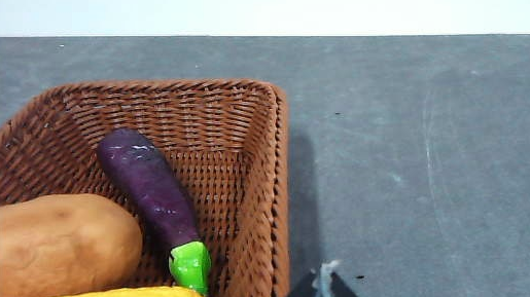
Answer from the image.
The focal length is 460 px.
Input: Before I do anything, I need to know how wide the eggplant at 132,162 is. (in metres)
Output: 0.03m
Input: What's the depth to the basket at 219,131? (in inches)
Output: 15in
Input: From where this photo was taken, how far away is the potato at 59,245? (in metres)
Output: 0.22m
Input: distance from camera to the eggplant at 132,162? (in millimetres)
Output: 303mm
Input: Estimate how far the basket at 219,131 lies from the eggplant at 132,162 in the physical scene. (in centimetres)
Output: 10cm
